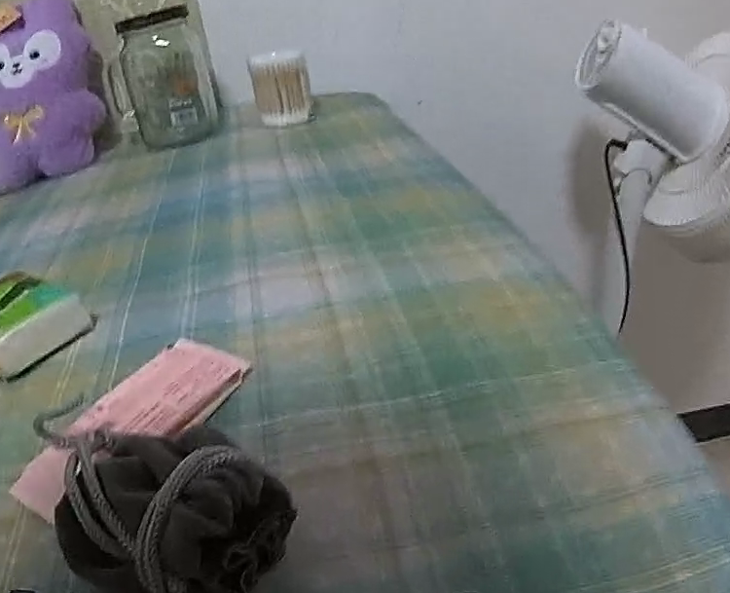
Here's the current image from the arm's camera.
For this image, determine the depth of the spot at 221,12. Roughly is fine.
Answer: about 61 centimeters
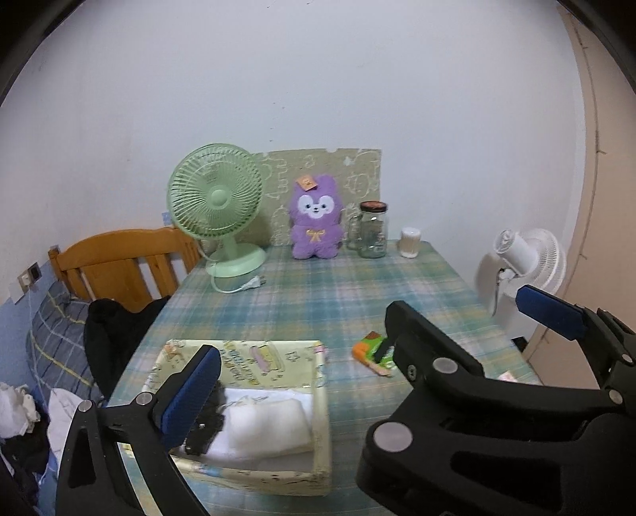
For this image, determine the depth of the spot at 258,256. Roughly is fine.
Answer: about 64 centimeters
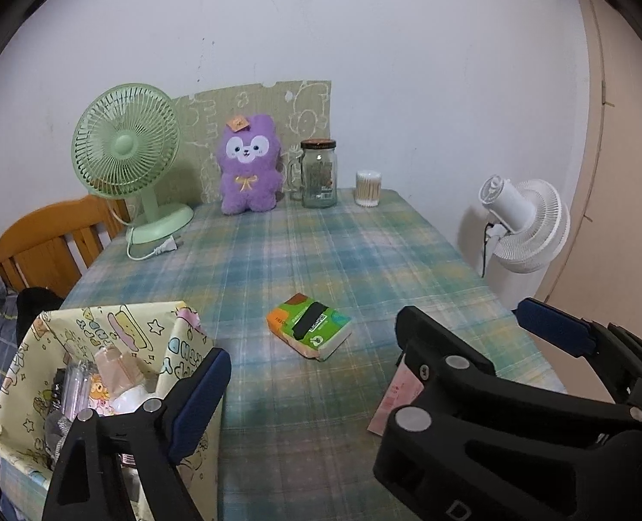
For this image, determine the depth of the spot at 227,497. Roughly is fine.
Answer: about 13 centimeters
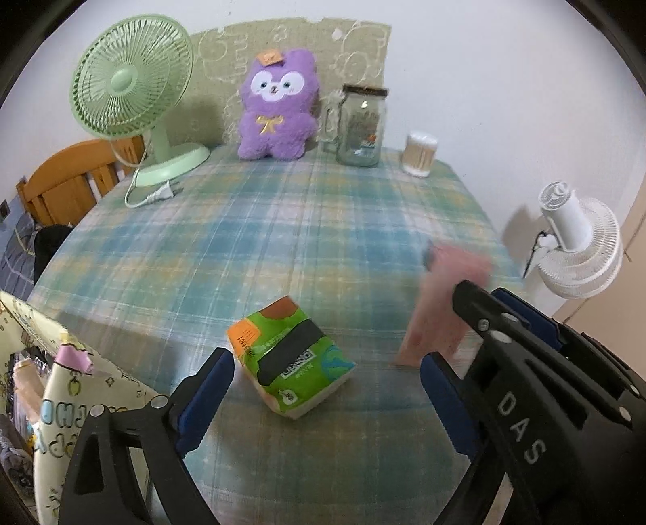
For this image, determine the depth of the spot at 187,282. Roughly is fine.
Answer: about 21 centimeters
